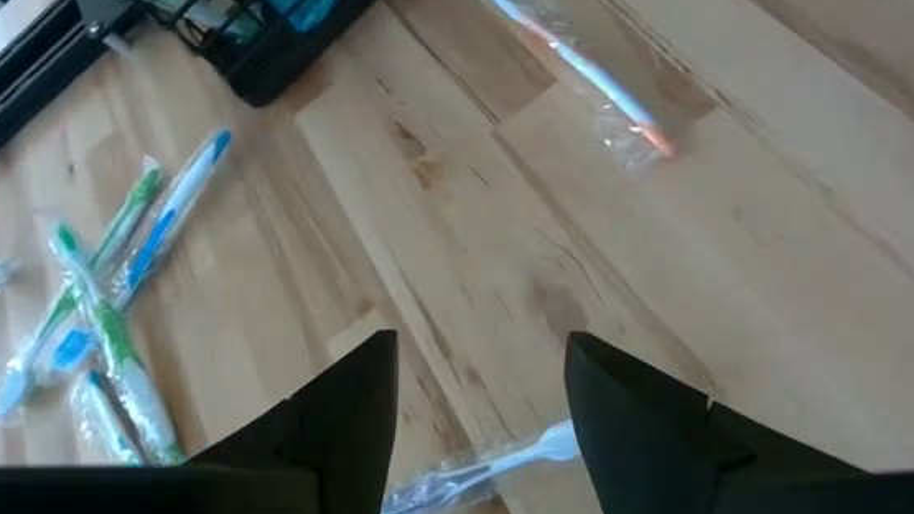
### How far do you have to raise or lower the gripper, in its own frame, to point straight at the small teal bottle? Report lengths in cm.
In the gripper frame, the vertical correction needed to align with the small teal bottle is 9.8 cm up.

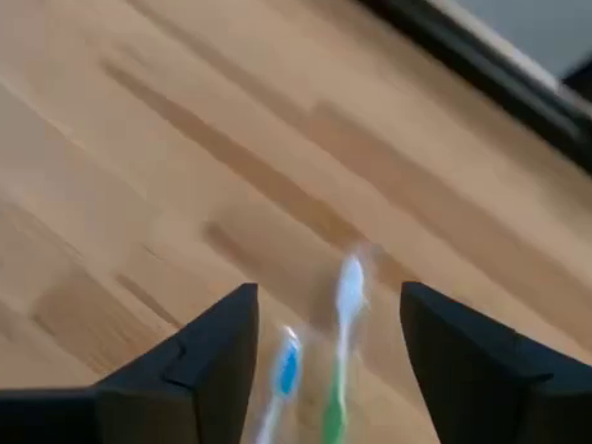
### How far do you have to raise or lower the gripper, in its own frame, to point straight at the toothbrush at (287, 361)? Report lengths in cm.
In the gripper frame, the vertical correction needed to align with the toothbrush at (287, 361) is 9.3 cm down.

